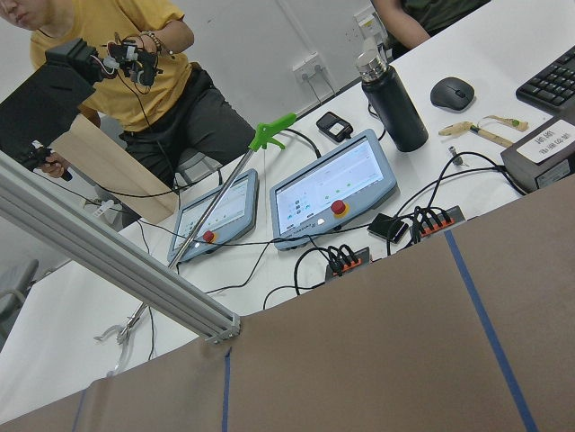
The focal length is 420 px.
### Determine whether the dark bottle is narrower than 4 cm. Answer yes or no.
No.

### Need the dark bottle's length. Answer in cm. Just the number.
23.0

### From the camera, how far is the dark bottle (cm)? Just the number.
77.9

